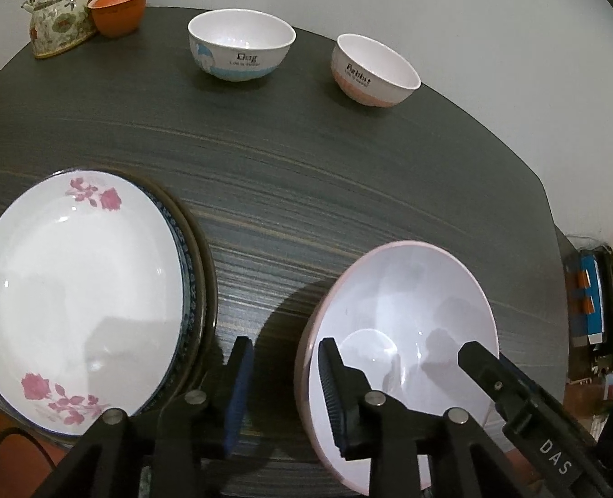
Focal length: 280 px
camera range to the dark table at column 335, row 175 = 26.8 centimetres.
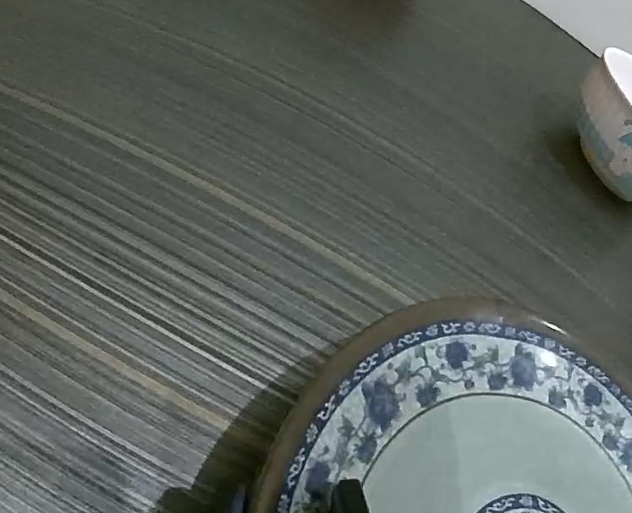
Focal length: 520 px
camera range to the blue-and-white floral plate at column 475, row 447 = 15.7 centimetres.
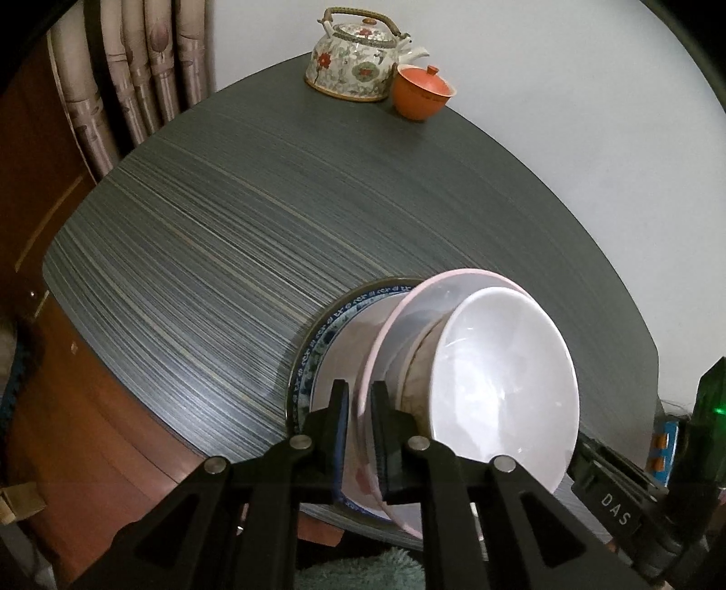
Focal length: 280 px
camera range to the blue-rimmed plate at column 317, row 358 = 19.3 centimetres.
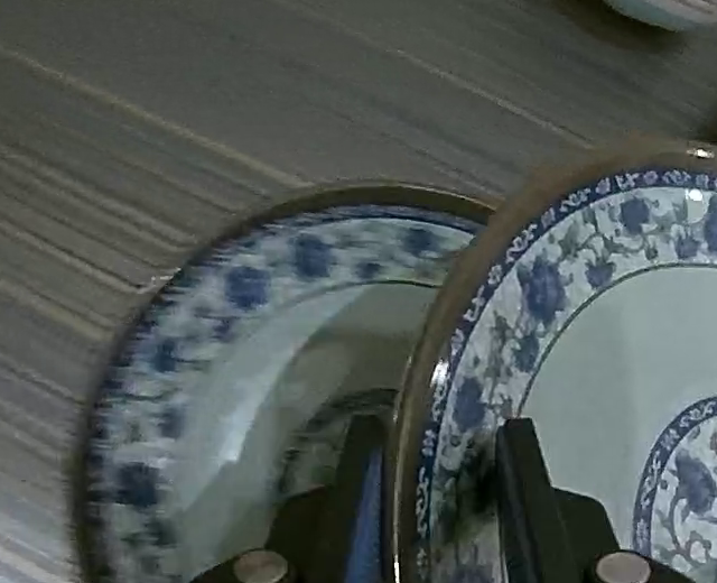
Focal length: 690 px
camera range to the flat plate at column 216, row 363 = 20.8 centimetres.
